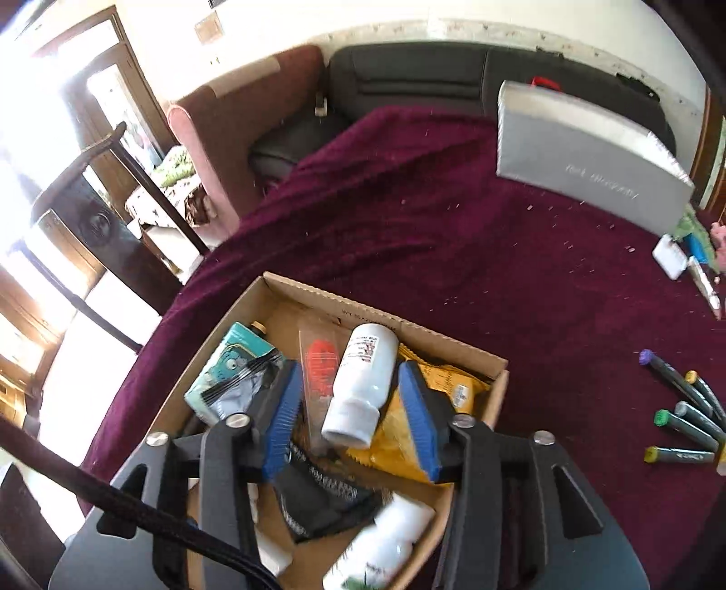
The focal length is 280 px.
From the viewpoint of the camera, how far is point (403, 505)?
0.387ft

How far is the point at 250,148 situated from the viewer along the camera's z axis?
1103 millimetres

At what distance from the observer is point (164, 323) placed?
0.26 meters

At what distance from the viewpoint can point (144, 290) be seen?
610 mm

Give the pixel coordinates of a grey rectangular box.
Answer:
[586, 159]

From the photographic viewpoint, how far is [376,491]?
0.13 m

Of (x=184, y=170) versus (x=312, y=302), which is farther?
(x=184, y=170)

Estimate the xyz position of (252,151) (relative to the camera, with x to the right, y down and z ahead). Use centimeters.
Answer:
(-43.8, -67.1, 110.4)

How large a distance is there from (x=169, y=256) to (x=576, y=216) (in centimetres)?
205.6

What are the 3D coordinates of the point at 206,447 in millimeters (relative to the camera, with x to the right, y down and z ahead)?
(-38, 40, 61)

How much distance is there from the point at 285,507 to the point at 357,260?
0.21 m

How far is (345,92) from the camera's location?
1138 millimetres

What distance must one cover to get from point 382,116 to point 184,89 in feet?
8.24

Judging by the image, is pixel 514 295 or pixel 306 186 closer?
pixel 514 295

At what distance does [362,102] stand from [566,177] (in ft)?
4.05

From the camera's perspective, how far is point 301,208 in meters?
0.30

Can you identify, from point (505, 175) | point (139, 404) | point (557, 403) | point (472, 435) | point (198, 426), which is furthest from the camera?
point (505, 175)

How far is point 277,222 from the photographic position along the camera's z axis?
0.30 metres
